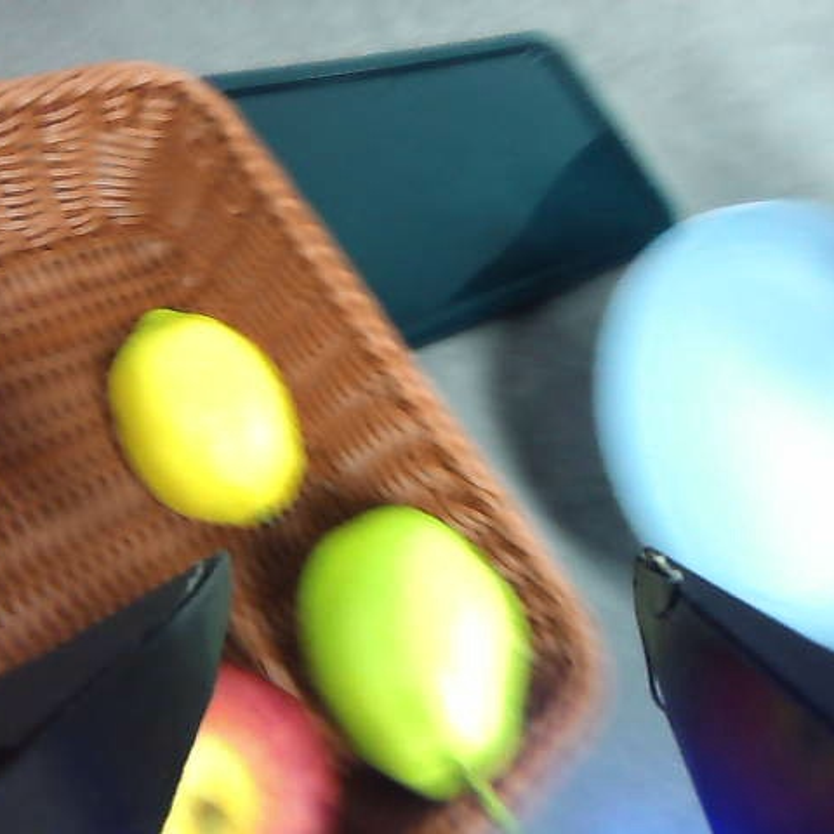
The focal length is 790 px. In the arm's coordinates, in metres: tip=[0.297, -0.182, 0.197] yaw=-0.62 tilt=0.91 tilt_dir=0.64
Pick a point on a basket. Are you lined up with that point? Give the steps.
Basket: at (23, 191)
Spot straight below the gripper: (289, 688)
Offset right in the image ≈ -0.109 m
Offset up in the image ≈ 0.177 m
Image right, in the arm's axes = (cos(yaw), sin(yaw)) = (cos(-0.62), sin(-0.62)) = (0.814, -0.581)
Image up, in the arm's axes = (-sin(yaw), cos(yaw)) = (0.581, 0.814)
Move = offset right × image right + offset up × image up = -0.109 × (0.814, -0.581) + 0.177 × (0.581, 0.814) = (0.014, 0.207) m
New position = tip + move = (0.297, -0.182) + (0.014, 0.207) = (0.311, 0.025) m
Length of the move = √(0.014² + 0.207²) = 0.207 m
Lined up (within 0.02 m)? 0.207 ≥ 0.02, so no
